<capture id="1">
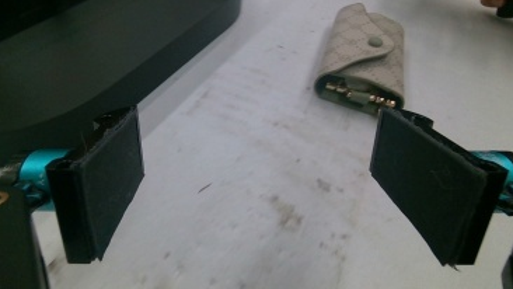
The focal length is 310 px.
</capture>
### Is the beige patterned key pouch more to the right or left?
right

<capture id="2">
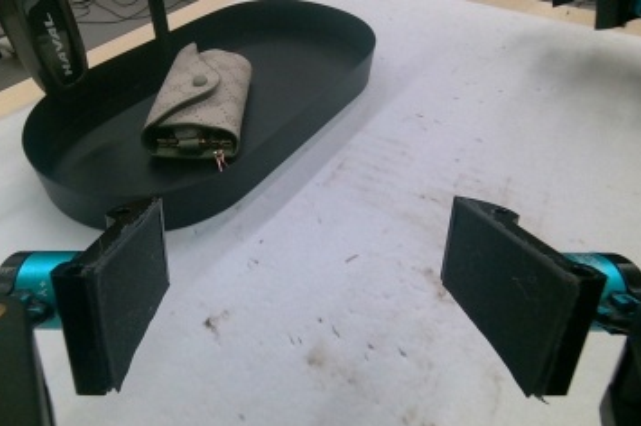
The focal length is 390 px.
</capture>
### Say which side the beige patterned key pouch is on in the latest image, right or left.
left

